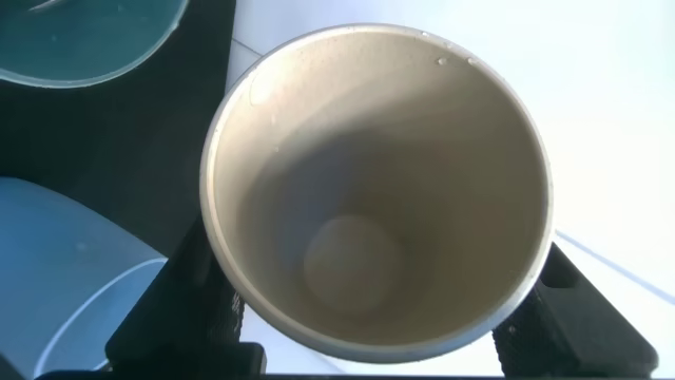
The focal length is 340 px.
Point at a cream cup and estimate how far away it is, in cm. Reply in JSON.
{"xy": [381, 190], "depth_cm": 13.3}
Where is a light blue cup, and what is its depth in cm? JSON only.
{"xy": [63, 285], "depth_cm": 15.1}
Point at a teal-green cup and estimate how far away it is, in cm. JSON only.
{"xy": [85, 42], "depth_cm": 10.0}
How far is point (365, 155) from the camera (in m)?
0.122
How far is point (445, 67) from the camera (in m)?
0.089
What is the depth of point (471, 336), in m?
0.061
